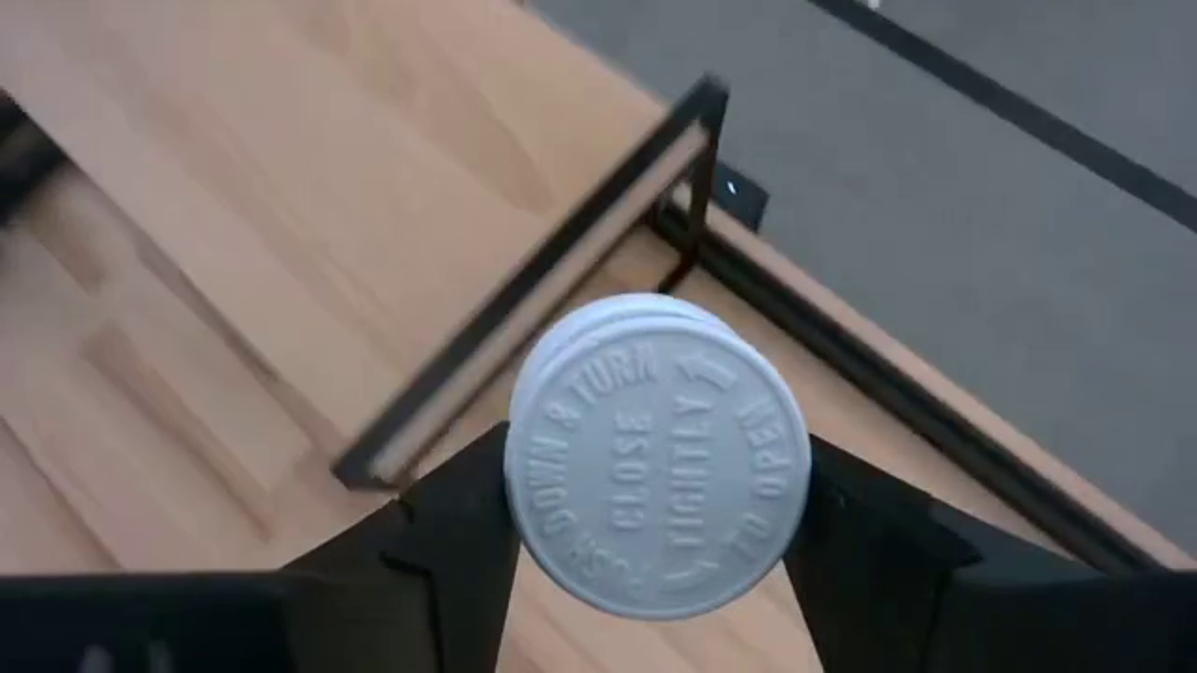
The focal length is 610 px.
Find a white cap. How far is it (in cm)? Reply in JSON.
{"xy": [659, 457], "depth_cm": 8.4}
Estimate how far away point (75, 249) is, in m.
0.44
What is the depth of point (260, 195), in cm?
27.3
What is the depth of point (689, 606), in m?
0.09
